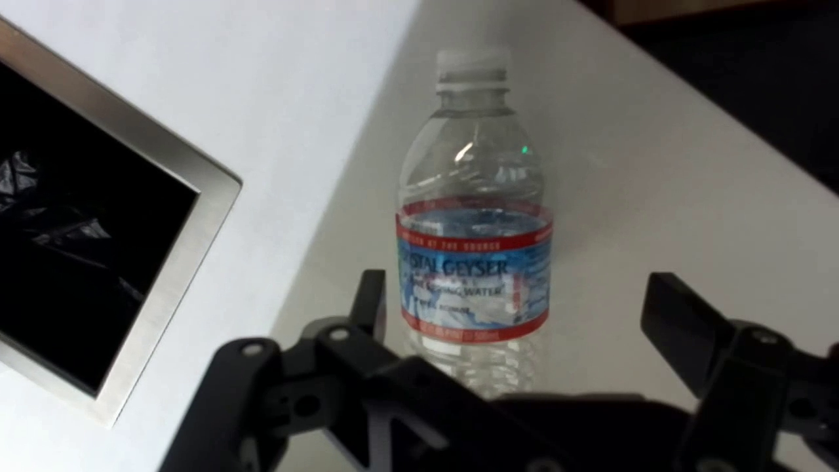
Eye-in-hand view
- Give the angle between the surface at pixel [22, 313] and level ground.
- 1 deg
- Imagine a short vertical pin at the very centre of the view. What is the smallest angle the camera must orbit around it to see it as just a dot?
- 18 deg
